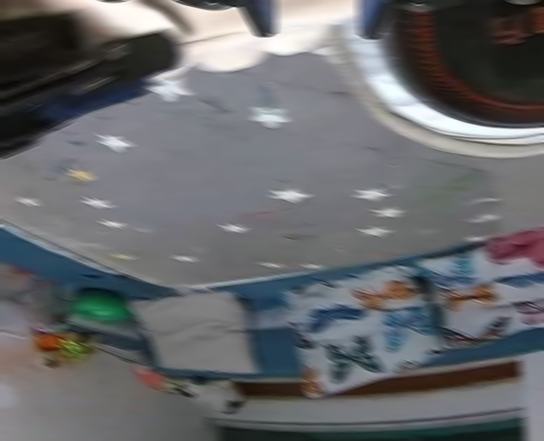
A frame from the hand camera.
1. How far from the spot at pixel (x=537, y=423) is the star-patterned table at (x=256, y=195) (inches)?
70.6 inches
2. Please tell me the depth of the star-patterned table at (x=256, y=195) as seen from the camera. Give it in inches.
16.5 inches
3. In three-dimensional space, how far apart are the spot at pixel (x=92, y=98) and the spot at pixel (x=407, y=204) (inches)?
12.8 inches
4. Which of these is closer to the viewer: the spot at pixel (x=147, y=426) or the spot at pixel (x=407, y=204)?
the spot at pixel (x=407, y=204)
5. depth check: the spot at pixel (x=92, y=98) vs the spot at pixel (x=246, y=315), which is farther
the spot at pixel (x=246, y=315)
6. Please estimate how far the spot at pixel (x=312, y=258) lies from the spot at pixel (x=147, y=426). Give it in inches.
99.3 inches
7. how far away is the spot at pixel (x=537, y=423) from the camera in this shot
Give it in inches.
61.8 inches
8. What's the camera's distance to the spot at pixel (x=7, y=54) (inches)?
4.6 inches
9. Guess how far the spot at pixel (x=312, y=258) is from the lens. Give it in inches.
22.8 inches
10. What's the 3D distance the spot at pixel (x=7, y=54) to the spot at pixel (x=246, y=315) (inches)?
84.1 inches
